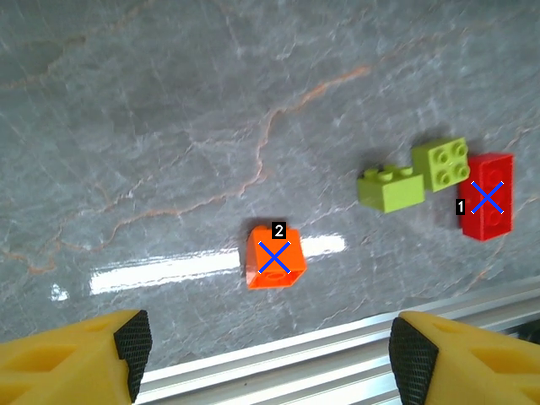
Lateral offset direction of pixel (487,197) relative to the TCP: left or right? right
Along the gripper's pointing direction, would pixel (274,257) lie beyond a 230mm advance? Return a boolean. False
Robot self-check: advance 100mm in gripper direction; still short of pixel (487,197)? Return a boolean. True
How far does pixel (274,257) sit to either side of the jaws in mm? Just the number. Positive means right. +3
